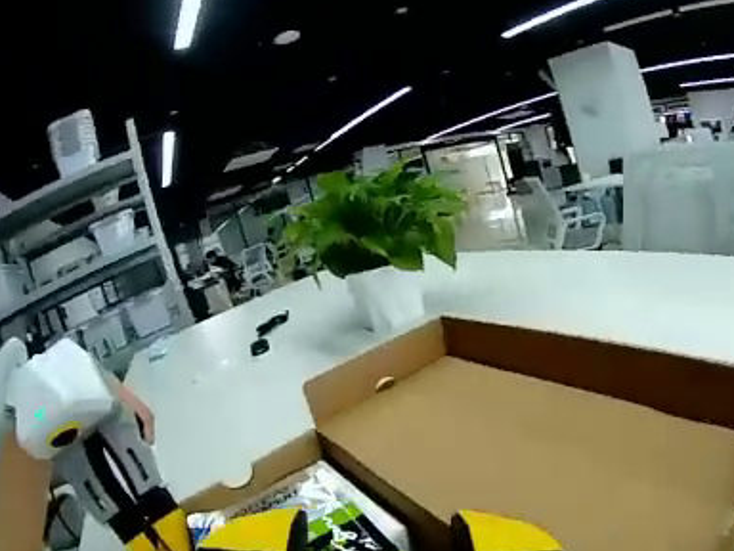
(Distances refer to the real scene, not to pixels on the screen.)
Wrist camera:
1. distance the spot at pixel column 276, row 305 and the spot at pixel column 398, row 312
~808 millimeters
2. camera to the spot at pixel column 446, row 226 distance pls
Estimated at 749 millimeters.
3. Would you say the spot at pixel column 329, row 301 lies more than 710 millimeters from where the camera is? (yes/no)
Yes.
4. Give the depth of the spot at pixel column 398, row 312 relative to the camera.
Approximately 789 millimeters.
